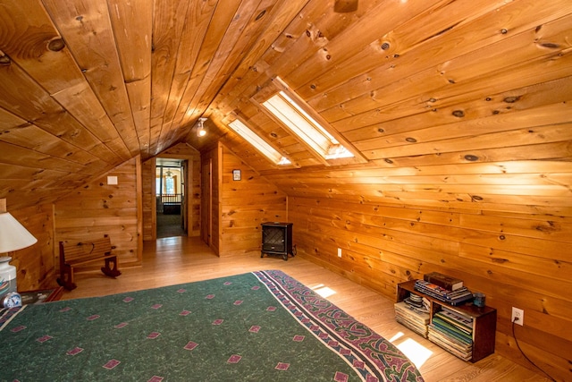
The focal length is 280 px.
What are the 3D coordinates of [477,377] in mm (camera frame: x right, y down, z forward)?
(1419, 1376, 2055)

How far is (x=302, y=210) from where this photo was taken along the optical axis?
523 centimetres

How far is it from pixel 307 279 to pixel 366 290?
0.85 metres

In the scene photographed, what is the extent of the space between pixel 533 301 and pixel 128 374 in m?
3.07

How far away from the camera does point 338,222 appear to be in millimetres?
4297

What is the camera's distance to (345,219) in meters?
4.14

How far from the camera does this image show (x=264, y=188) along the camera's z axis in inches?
217

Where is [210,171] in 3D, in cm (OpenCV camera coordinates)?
(-158, -41, 581)

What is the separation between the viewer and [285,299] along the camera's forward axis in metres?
3.29

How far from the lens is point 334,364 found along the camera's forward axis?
6.85 feet

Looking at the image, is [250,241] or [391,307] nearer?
[391,307]

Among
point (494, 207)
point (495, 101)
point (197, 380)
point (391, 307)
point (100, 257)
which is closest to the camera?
point (495, 101)

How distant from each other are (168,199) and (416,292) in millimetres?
14094

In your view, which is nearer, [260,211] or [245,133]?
[245,133]

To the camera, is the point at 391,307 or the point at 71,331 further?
the point at 391,307

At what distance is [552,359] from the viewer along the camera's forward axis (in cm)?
204

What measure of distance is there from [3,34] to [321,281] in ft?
12.9

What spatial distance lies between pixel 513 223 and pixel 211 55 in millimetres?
2570

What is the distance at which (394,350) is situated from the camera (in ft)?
7.57

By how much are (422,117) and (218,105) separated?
2168 mm

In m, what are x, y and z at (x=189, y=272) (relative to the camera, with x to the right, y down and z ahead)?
(-1.51, 1.28, 4.35)

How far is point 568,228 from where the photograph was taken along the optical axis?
1.96 metres

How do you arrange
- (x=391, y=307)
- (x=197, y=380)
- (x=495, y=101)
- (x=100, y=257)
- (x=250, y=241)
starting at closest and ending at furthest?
(x=495, y=101) < (x=197, y=380) < (x=391, y=307) < (x=100, y=257) < (x=250, y=241)
